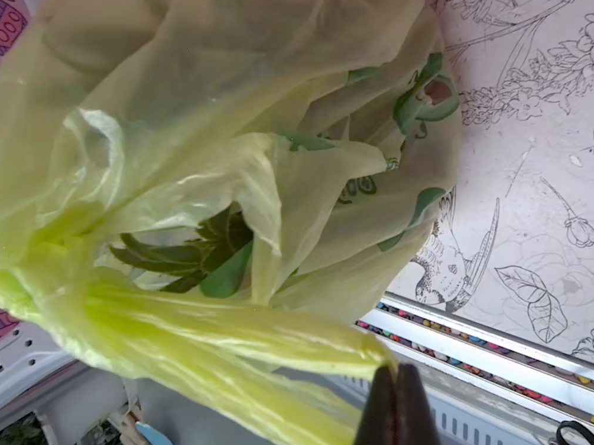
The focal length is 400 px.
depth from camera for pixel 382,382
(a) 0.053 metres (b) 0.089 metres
b
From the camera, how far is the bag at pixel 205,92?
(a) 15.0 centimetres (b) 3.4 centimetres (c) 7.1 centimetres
a
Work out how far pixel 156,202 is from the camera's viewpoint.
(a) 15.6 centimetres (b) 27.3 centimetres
a
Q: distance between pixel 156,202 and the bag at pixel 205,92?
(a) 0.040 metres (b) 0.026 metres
a
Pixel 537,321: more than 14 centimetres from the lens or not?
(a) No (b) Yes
b
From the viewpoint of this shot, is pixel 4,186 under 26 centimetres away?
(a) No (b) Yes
b
